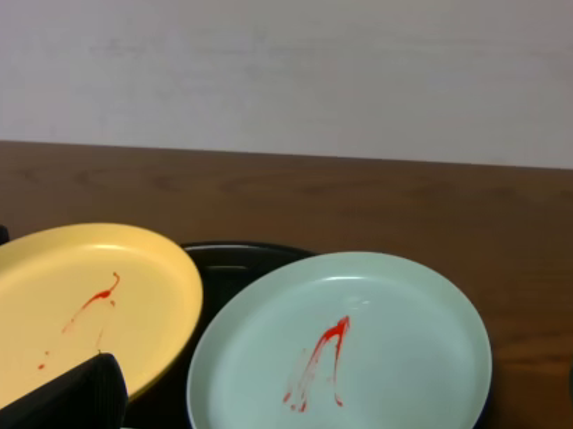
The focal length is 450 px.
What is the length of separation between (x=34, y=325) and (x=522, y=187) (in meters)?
0.512

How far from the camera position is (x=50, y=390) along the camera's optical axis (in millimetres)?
80

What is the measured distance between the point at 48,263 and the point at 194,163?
0.281m

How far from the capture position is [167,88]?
638 millimetres

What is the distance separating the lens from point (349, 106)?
23.25 inches

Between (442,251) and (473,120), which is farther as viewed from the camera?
(473,120)

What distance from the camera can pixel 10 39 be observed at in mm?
662

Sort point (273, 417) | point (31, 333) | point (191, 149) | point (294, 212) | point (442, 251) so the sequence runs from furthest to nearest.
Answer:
point (191, 149) → point (294, 212) → point (442, 251) → point (31, 333) → point (273, 417)

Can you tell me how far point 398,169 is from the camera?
0.586 m

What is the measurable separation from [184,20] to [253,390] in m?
0.478

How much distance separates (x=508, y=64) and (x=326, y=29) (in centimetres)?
22.3

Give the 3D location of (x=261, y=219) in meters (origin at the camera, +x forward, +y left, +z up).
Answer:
(0.493, 0.025, -0.005)

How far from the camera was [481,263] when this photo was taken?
39.6 centimetres

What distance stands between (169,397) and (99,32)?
1.691 feet

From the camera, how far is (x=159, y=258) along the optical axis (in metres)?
0.385

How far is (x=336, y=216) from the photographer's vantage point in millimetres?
486

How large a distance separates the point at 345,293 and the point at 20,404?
27.4 centimetres

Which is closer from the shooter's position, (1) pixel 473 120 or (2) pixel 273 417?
(2) pixel 273 417

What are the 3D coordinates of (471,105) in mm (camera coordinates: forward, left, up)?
(552, -235, 139)

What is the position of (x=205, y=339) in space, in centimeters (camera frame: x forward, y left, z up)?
(30.5, 5.2, -8.3)

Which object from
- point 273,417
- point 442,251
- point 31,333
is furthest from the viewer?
point 442,251

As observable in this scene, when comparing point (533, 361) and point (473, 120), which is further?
point (473, 120)

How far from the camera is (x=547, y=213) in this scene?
0.464 m
